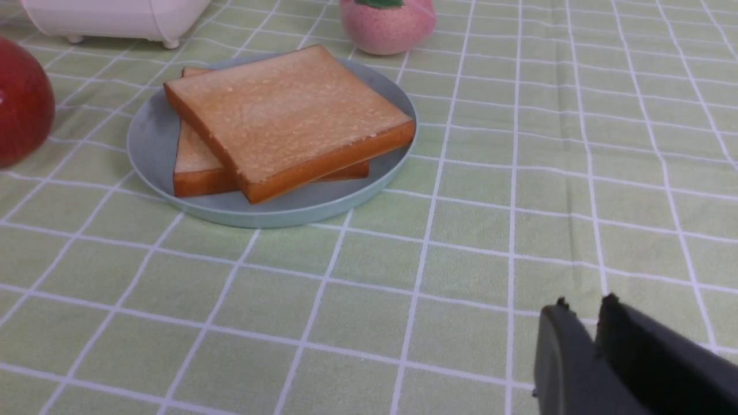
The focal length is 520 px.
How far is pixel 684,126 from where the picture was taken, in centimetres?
Maybe 38.3 centimetres.

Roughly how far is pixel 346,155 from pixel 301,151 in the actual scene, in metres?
About 0.026 metres, straight-line.

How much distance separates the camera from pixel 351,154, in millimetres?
That's 308 millimetres.

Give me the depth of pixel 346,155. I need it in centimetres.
The depth is 30.6 centimetres.

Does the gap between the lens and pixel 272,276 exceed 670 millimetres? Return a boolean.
false

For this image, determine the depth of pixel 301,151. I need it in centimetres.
Estimated at 29.9 centimetres.

